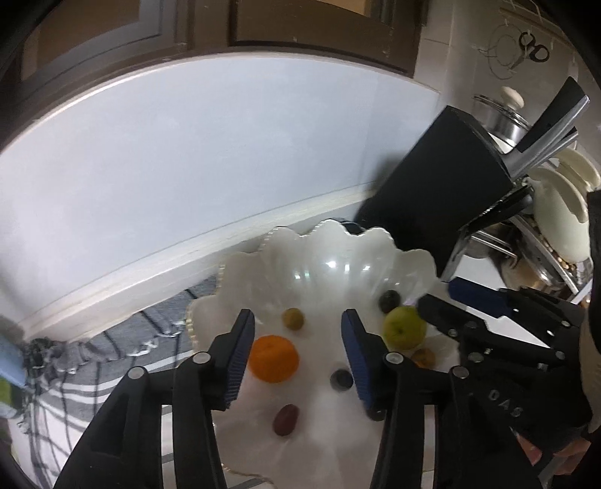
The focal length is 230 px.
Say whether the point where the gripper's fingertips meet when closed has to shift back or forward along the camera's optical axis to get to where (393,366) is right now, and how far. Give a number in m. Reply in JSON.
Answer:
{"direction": "back", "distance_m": 0.061}

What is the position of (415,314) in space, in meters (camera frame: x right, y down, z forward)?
(0.119, 0.059, 0.208)

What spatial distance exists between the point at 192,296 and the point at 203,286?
0.019 metres

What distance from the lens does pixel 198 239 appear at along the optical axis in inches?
9.96

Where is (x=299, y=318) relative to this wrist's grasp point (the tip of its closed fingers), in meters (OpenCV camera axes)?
(0.002, 0.030, 0.103)

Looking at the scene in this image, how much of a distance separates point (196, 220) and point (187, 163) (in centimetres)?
7.0

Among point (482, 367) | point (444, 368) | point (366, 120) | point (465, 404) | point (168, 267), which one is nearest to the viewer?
point (465, 404)

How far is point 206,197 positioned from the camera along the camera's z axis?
22.5 cm

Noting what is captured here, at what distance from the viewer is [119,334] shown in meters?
0.205

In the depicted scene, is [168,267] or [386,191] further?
[386,191]

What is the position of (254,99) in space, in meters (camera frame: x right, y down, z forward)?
(-0.040, -0.146, 0.178)

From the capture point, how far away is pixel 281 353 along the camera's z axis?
18.6 cm

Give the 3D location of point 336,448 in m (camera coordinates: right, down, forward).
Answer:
(0.034, 0.172, 0.151)

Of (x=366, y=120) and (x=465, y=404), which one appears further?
(x=366, y=120)

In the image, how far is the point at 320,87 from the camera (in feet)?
0.655

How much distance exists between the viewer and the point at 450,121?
0.536ft

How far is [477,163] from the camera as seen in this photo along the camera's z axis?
6.20 inches

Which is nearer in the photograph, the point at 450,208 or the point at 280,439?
the point at 280,439

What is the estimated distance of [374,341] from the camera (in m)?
0.088

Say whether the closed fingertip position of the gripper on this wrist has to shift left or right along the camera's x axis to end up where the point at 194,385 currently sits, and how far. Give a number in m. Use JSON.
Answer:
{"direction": "left", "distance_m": 0.034}

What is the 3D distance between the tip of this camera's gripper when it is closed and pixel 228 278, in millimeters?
106

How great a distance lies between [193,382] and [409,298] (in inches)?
9.83

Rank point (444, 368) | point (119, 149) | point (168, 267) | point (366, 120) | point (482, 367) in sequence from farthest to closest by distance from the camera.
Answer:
point (366, 120), point (168, 267), point (444, 368), point (119, 149), point (482, 367)

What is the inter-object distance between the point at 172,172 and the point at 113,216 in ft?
0.246

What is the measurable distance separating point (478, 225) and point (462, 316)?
159mm

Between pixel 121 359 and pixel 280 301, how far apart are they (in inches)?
8.17

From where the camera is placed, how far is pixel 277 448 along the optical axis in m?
0.143
